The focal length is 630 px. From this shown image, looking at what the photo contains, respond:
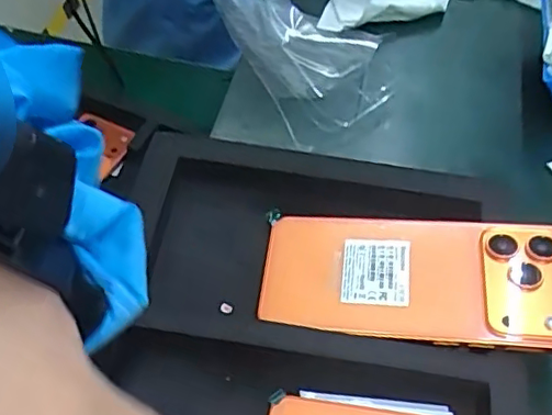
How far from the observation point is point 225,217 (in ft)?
1.217

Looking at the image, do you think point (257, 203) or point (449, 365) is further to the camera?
point (257, 203)

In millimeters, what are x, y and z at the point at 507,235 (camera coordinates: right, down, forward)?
(125, 15, 339)

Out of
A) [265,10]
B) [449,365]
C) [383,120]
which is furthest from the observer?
[265,10]

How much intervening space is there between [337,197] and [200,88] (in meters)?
0.403

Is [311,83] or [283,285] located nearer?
[283,285]

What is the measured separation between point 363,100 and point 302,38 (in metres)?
0.073

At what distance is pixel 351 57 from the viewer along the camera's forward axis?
0.476 m

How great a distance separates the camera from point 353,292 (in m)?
0.331

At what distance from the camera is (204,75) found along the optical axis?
2.584 ft

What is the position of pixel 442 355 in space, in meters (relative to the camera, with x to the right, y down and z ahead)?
(0.084, 0.074, 0.311)

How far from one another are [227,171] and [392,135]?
13.5cm

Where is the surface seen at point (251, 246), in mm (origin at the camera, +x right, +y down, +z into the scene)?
(-14, 23, 362)

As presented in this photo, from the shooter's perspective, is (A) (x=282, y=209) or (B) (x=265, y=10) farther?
(B) (x=265, y=10)

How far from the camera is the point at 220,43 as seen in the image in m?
0.848

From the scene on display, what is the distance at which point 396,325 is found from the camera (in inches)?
12.47

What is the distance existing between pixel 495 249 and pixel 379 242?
0.062 metres

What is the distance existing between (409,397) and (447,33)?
0.329 m

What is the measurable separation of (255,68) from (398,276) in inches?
7.53

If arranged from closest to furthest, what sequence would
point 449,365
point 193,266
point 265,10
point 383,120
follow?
1. point 449,365
2. point 193,266
3. point 383,120
4. point 265,10

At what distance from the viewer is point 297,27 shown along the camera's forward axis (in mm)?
503

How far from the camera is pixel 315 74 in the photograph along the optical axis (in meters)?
0.475

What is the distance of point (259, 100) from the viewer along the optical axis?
0.445 m
